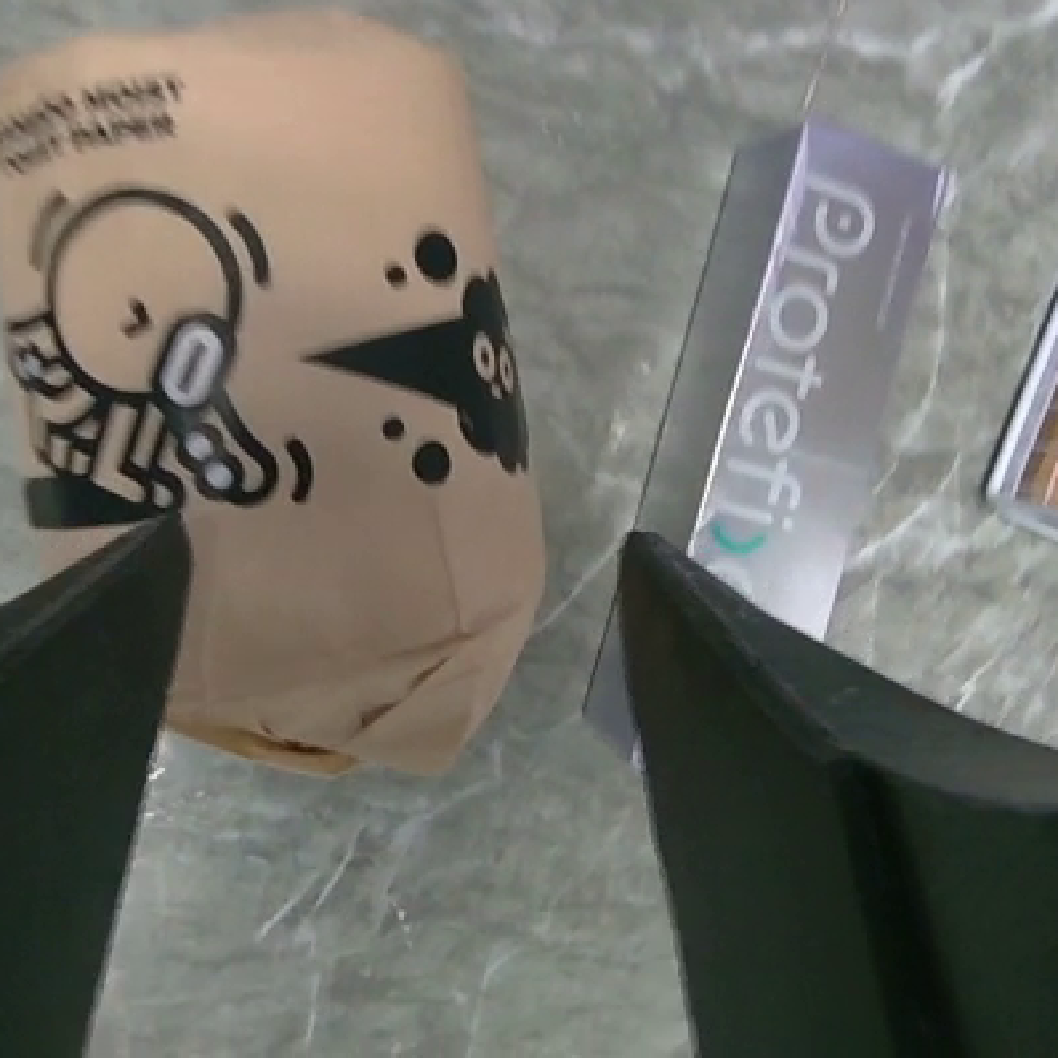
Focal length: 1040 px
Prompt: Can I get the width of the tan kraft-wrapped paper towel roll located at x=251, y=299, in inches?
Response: 4 in or so.

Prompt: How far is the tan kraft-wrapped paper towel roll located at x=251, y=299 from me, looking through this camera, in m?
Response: Around 0.17 m.

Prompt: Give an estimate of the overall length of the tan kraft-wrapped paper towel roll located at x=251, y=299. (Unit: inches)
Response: Somewhere around 5 in.

